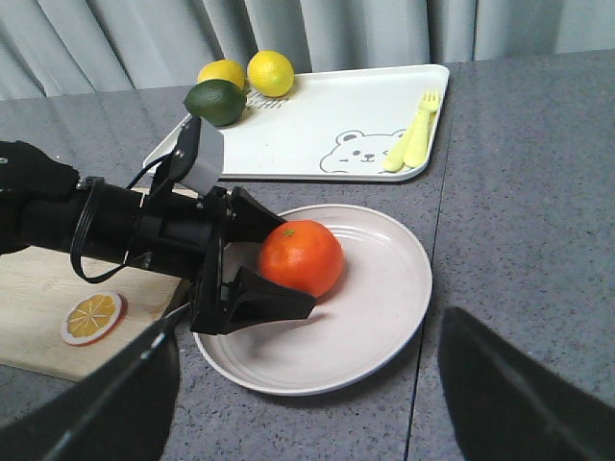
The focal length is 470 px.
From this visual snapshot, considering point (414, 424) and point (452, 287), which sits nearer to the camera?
point (414, 424)

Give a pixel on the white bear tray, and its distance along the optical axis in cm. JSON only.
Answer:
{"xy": [317, 119], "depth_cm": 64.2}

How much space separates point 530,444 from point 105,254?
314 mm

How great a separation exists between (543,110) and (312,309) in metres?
0.36

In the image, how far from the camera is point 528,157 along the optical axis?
19.15 inches

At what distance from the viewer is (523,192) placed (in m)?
0.45

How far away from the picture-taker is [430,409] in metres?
0.31

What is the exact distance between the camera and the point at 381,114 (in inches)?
24.19

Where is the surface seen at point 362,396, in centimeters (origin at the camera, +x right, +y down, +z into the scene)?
(4.0, 12.2, 32.8)

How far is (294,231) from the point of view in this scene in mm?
382

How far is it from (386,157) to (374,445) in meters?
0.31

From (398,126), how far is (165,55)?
18.36 inches

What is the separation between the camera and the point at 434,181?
489 mm

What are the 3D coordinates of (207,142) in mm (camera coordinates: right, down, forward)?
(-67, -53, 326)

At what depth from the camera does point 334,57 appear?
745 millimetres

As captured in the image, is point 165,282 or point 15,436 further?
point 165,282

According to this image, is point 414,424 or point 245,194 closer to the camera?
point 414,424

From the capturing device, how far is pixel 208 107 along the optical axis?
65.1 centimetres
